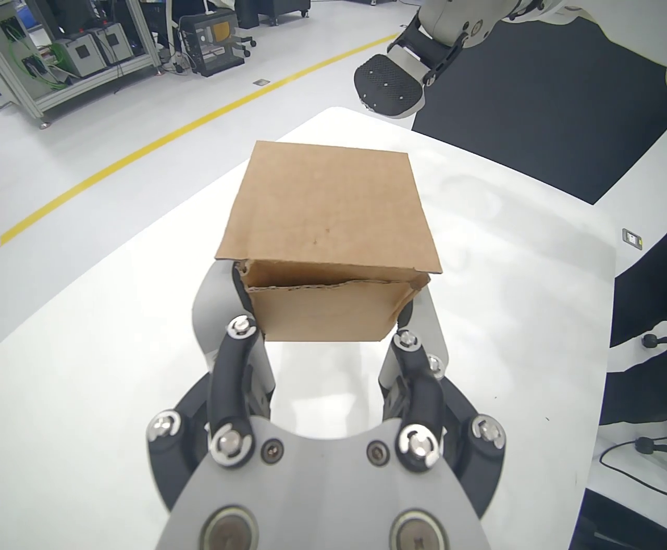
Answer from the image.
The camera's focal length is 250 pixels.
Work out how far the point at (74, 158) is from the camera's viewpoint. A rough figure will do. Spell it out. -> one hundred fifty-five centimetres
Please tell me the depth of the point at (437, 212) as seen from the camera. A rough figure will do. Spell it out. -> thirty-eight centimetres
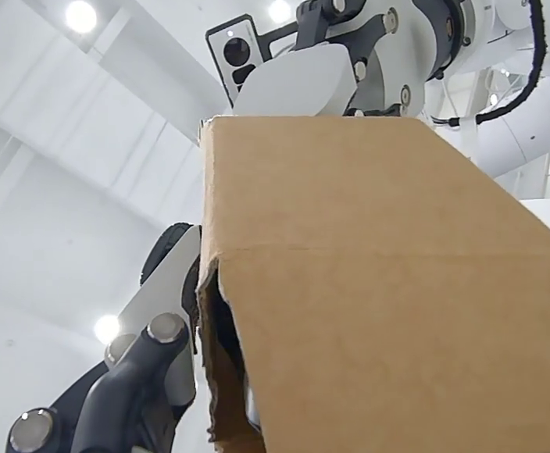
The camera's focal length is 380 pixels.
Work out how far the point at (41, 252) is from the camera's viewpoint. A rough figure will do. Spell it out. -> two hundred eighty-two centimetres
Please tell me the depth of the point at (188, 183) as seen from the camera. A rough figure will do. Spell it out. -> three hundred sixty-three centimetres
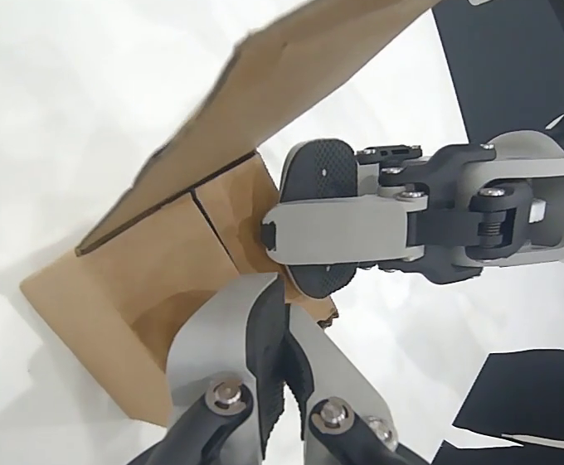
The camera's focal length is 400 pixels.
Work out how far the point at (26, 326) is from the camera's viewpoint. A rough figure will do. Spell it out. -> sixteen centimetres
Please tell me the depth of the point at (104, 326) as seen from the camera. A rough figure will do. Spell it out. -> fourteen centimetres
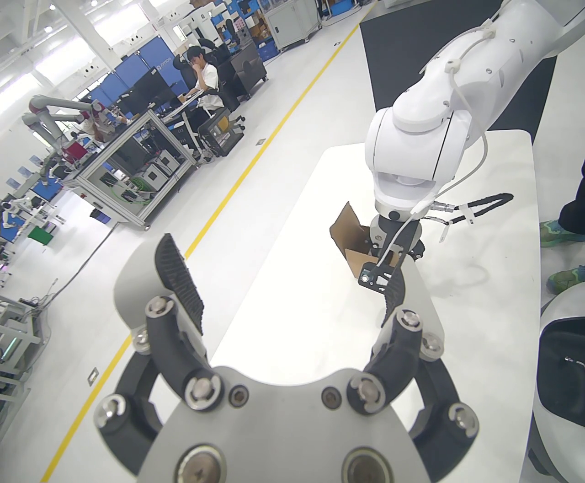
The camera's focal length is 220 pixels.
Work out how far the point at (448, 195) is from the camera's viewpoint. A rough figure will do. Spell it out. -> fifty-two centimetres
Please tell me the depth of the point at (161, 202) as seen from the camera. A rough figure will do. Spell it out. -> three hundred nine centimetres
